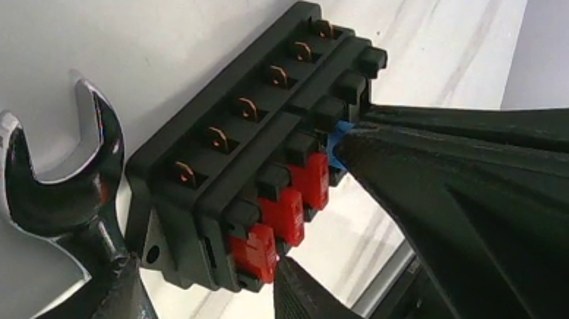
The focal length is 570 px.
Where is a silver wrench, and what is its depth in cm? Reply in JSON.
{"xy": [62, 205], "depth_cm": 12.9}
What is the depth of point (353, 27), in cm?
24.2
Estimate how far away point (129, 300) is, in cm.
12.9
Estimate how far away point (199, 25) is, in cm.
15.9
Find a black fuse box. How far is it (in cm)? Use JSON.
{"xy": [230, 180], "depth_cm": 15.0}
